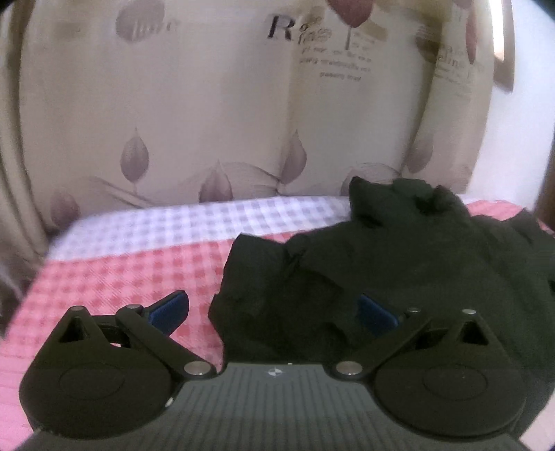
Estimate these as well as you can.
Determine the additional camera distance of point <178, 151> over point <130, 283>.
About 11.8cm.
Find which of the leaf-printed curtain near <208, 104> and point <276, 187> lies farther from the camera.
Point <276, 187> lies farther out.
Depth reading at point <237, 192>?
That's 42.9cm.
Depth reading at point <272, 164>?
Maybe 40.7cm.
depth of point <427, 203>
Approximately 33.5cm.
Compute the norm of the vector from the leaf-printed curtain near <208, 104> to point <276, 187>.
Close to 17.7cm.
